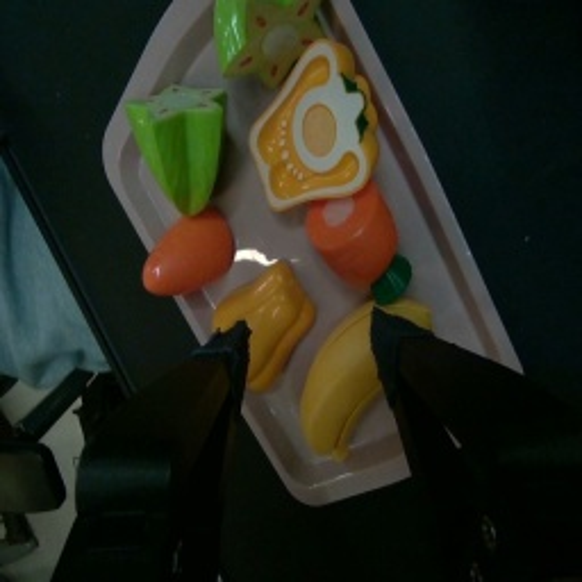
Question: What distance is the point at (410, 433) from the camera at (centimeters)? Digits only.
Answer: 11.4

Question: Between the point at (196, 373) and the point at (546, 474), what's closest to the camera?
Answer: point at (546, 474)

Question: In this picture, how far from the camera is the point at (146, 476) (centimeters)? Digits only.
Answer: 7.1

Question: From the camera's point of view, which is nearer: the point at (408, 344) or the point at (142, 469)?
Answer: point at (142, 469)

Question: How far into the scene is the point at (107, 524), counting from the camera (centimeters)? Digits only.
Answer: 7.1

